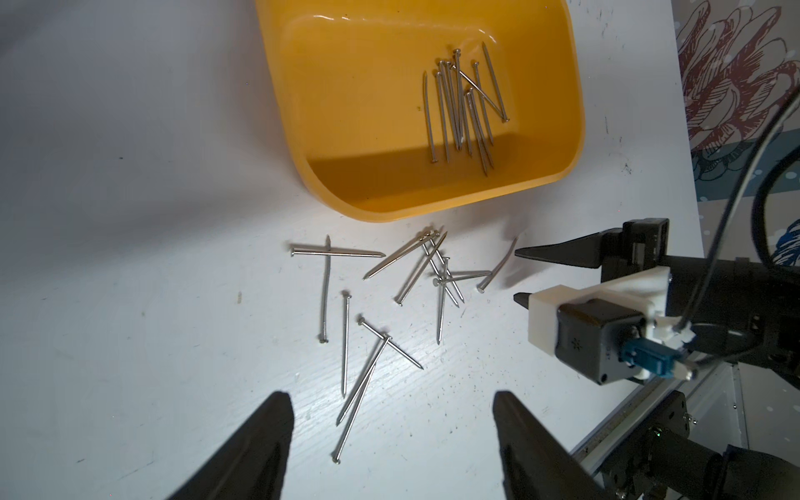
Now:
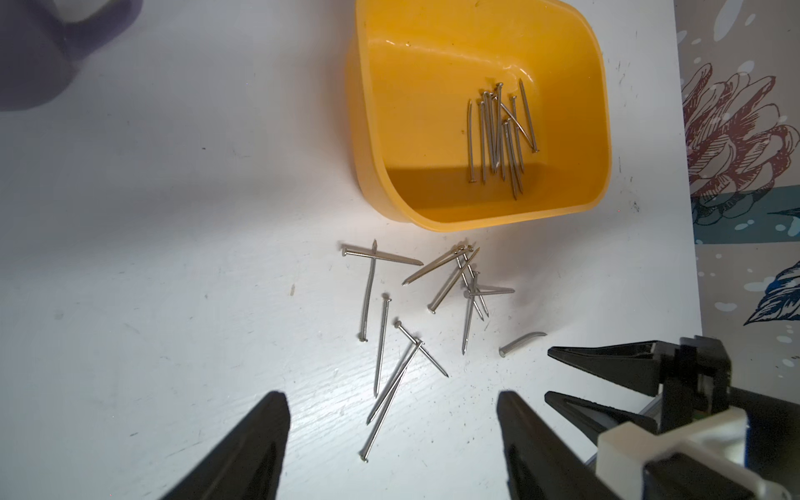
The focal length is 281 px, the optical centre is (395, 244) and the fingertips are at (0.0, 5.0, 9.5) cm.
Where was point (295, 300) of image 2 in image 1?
[243, 308]
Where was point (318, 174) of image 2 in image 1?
[254, 173]
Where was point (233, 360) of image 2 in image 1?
[181, 376]
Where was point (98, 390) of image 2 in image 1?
[35, 420]
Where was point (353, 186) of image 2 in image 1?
[296, 181]
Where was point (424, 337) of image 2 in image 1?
[392, 331]
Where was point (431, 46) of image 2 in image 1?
[373, 16]
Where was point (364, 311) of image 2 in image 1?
[322, 311]
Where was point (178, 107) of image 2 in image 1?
[82, 117]
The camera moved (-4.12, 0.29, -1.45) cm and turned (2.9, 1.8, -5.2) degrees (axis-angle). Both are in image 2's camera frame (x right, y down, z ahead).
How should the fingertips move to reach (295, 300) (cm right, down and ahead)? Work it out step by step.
In image 1: (243, 308)
Lens distortion: small
Corrected for the turn = (243, 308) rotated by (-2.9, -1.8, 5.2) degrees = (223, 309)
Disparity in x = 223 - 295 = -72 px
Pixels from centre = 223 - 395 = -172 px
Depth = (focal length × move right - pixels from centre × move ahead) / disparity = (281 × (-4.12) - (-172) × (-1.45)) / (-72) = (-1157.72 - 249.4) / (-72) = -1407.12 / (-72) = 19.5 cm
Right of the camera ≈ -7.0 cm
Down from the camera ≈ 3.7 cm
From the fingertips = (right, down, depth) - fingertips = (-7.0, 3.7, 19.5) - (0.0, 5.0, 9.5) = (-7.0, -1.3, 10.0) cm
Between the fingers? no
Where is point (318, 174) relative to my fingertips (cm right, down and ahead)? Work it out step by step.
In image 1: (254, 173)
Lens distortion: small
Corrected for the turn = (254, 173) rotated by (-2.9, -1.8, 5.2) degrees = (251, 174)
Disparity in x = 251 - 318 = -67 px
Pixels from centre = 251 - 395 = -144 px
Depth = (focal length × move right - pixels from centre × move ahead) / disparity = (281 × (-4.12) - (-144) × (-1.45)) / (-67) = (-1157.72 - 208.8) / (-67) = -1366.52 / (-67) = 20.4 cm
Right of the camera ≈ -5.6 cm
Down from the camera ≈ -4.8 cm
From the fingertips = (right, down, depth) - fingertips = (-5.6, -4.8, 20.4) - (0.0, 5.0, 9.5) = (-5.6, -9.8, 10.9) cm
Between the fingers? no
